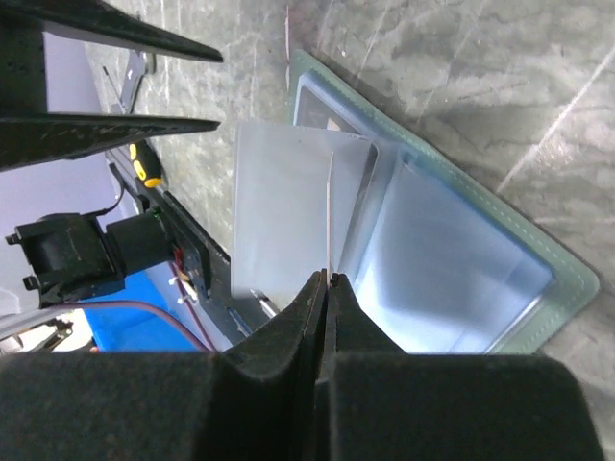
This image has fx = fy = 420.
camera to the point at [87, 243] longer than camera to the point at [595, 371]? yes
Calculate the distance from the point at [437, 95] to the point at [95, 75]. approximately 588 mm
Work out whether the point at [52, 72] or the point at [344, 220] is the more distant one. the point at [52, 72]
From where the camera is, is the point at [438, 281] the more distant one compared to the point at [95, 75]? no
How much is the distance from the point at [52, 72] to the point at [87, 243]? approximately 325 mm
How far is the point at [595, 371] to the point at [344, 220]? approximately 106 mm
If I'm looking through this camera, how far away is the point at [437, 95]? approximately 144 mm
